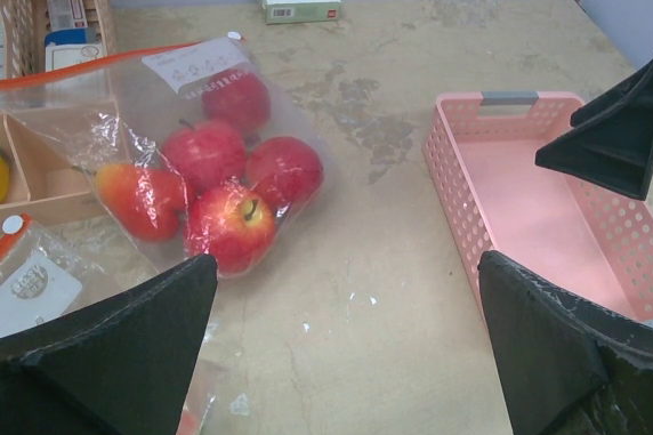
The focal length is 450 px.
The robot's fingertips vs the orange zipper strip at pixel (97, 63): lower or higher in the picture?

lower

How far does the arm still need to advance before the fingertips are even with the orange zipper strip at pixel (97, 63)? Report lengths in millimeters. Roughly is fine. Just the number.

270

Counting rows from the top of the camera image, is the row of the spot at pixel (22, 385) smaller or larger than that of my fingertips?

larger

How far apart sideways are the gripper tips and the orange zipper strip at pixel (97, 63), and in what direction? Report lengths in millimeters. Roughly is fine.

left 237

